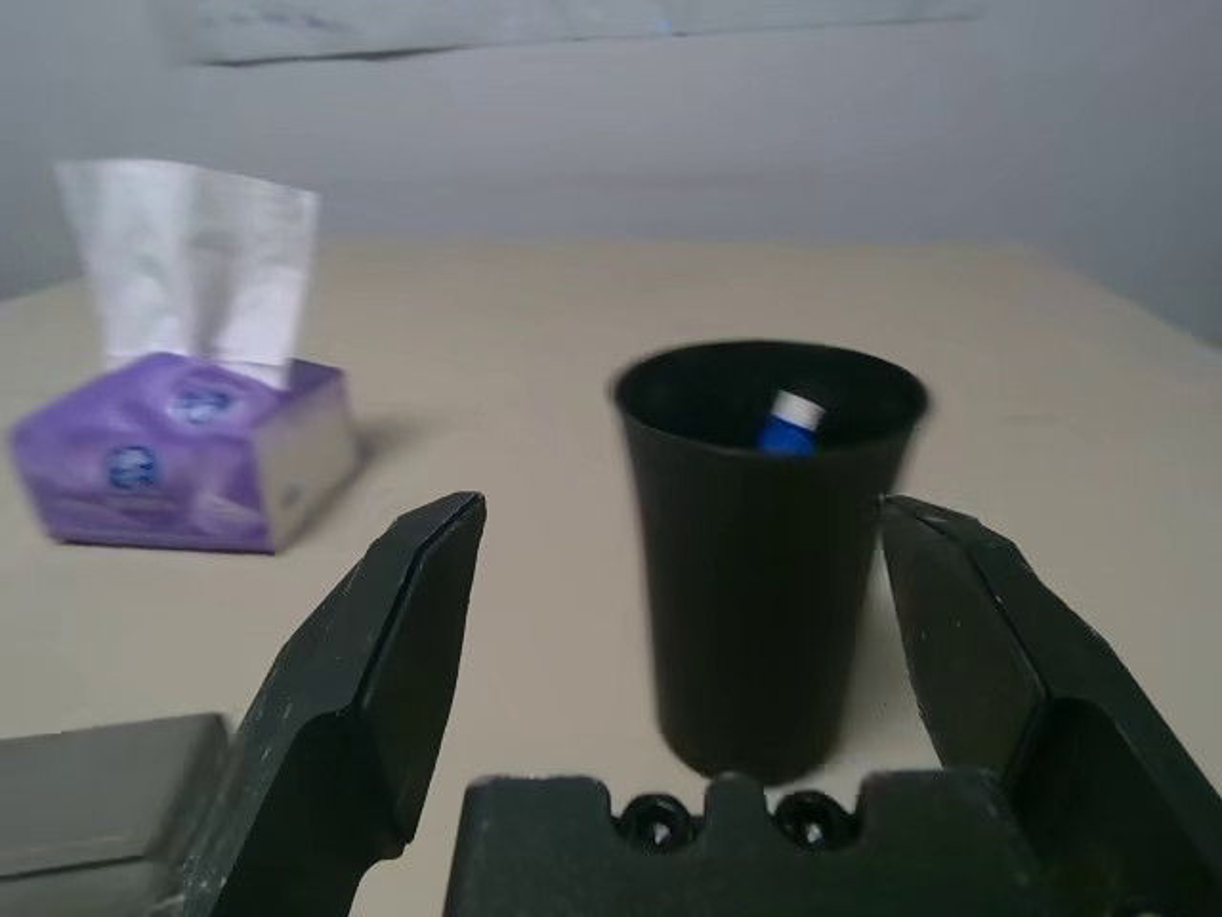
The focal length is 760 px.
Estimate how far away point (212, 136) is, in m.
1.374
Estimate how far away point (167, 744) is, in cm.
21.0
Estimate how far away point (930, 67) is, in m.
1.194
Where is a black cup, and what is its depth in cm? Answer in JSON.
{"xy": [757, 535], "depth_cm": 17.5}
